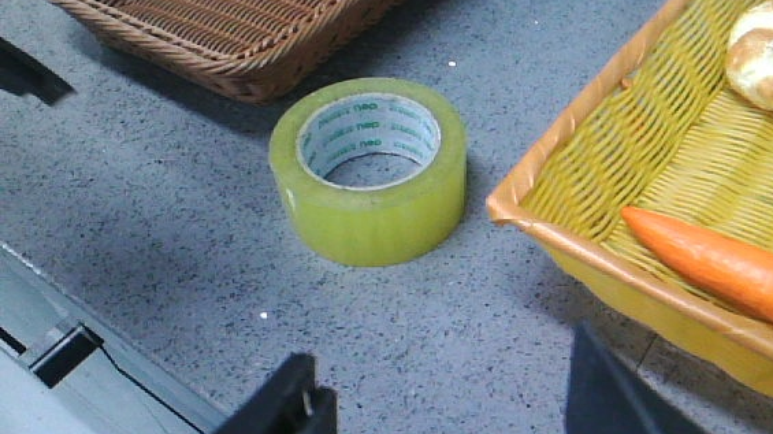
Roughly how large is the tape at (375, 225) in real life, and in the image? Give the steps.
Physical span ≈ 10.4 cm
Edge pixels: (274, 171), (464, 171)
Span in pixels = 464 - 274 = 190 px
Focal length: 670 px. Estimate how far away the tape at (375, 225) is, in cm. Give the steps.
Depth = focal length * physical span / span in pixels = 670 * 10.4 / 190 = 36.7 cm
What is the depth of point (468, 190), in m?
0.419
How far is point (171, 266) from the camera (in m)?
0.385
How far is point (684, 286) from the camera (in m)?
0.344
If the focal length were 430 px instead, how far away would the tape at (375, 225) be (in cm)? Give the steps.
Depth = focal length * physical span / span in pixels = 430 * 10.4 / 190 = 23.5 cm
